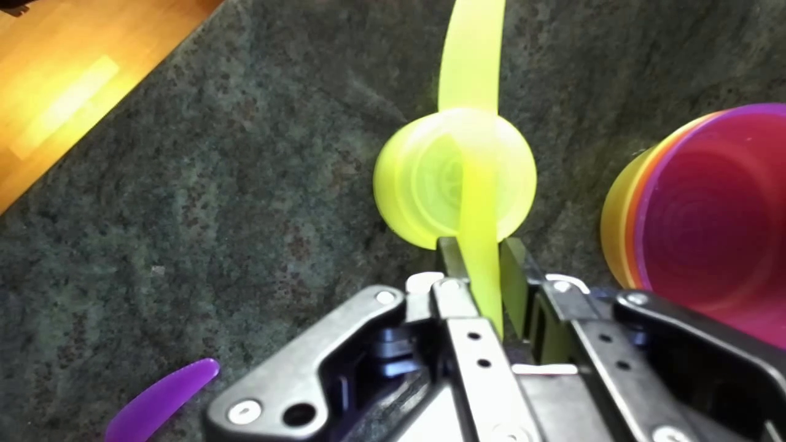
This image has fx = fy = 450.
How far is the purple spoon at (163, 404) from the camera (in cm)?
25.7
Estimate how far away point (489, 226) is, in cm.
16.6
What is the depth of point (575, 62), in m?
0.257
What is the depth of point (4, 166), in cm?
112.4
